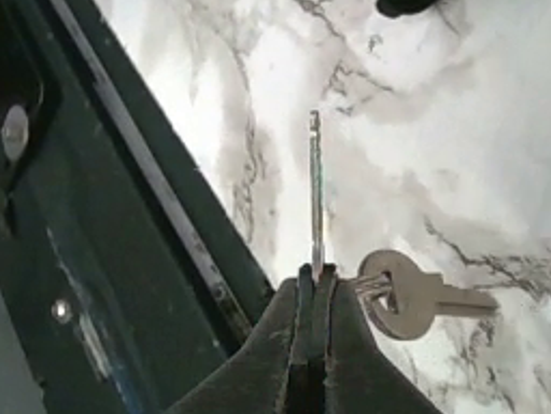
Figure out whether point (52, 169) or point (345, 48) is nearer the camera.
Between point (345, 48) and point (52, 169), the one that comes first in depth is point (345, 48).
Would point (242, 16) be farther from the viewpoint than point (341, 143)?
yes
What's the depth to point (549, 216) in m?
The camera sees point (549, 216) at a depth of 0.200 metres.
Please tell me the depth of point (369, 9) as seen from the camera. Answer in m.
The depth at point (369, 9) is 0.254 metres.
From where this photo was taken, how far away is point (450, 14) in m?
From the look of it, point (450, 14) is 0.227 metres from the camera.
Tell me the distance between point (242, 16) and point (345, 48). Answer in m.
Point (345, 48) lies at a distance from point (242, 16) of about 0.059 metres.
